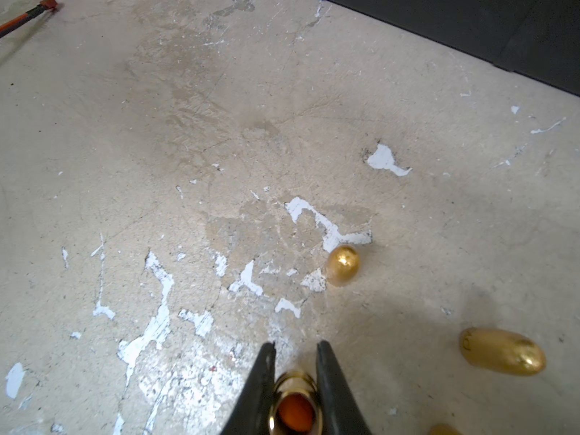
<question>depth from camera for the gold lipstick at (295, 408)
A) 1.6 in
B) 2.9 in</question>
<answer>B) 2.9 in</answer>
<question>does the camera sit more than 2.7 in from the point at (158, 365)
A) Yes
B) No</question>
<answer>A) Yes</answer>
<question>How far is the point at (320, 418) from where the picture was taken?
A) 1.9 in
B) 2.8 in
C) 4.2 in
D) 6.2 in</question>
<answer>B) 2.8 in</answer>
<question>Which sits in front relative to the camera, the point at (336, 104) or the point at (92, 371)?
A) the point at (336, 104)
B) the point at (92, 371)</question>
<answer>B) the point at (92, 371)</answer>
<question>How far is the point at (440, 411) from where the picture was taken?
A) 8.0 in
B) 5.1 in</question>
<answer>B) 5.1 in</answer>
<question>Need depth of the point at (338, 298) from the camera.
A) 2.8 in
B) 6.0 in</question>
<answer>B) 6.0 in</answer>
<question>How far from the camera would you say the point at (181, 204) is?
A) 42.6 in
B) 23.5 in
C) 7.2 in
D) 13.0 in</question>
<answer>C) 7.2 in</answer>
